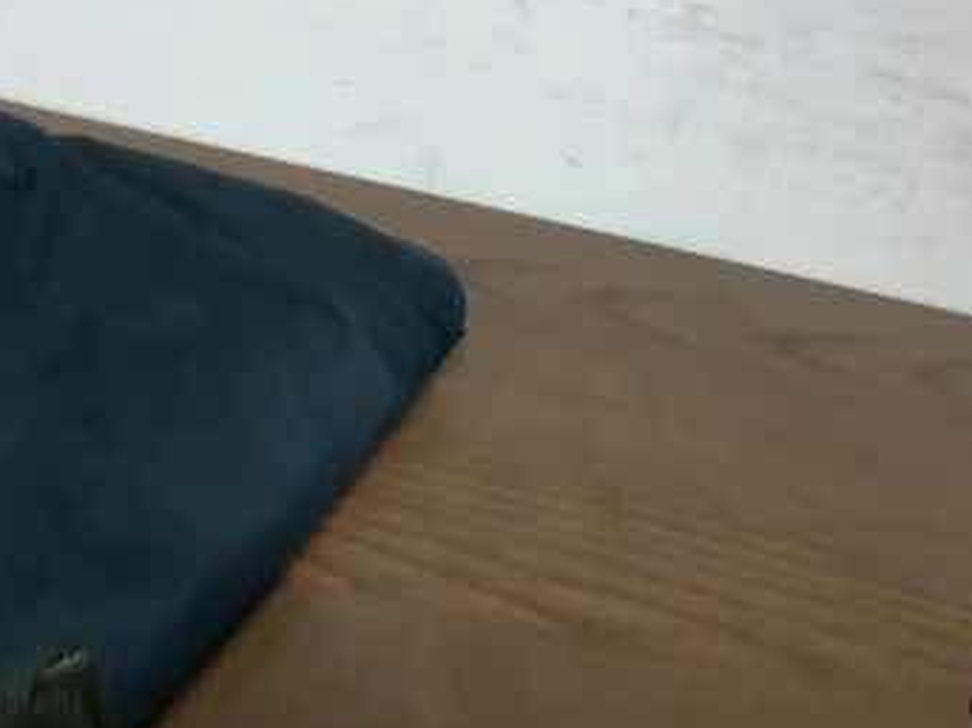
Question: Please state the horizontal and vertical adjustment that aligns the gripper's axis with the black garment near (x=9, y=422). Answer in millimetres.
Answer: left 166 mm, down 70 mm

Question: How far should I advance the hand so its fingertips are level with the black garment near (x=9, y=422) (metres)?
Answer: 0.177 m

